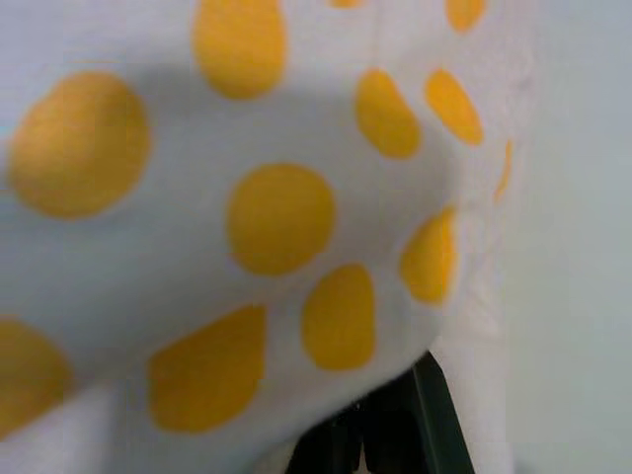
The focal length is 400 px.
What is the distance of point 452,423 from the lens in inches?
2.59

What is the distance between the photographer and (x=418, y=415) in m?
0.066

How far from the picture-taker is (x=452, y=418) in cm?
6.7
